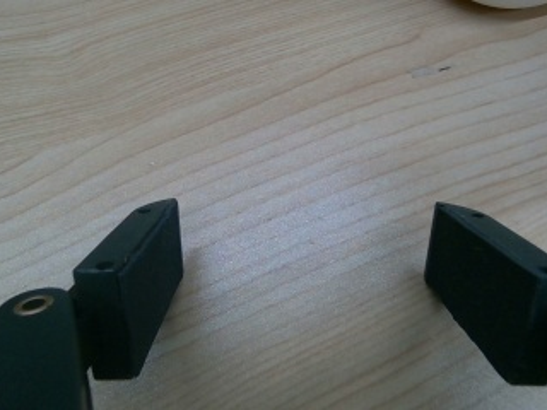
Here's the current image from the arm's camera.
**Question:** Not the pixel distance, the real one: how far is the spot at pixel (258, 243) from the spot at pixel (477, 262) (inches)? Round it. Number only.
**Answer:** 2

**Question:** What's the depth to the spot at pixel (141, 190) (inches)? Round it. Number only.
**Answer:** 5

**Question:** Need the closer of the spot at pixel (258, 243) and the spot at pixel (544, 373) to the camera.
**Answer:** spot at pixel (544, 373)

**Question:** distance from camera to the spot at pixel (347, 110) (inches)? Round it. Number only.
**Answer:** 5

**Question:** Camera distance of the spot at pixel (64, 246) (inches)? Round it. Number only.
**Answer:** 4

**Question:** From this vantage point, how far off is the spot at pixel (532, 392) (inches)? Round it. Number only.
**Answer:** 3

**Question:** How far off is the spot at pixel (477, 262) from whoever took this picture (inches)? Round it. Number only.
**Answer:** 3

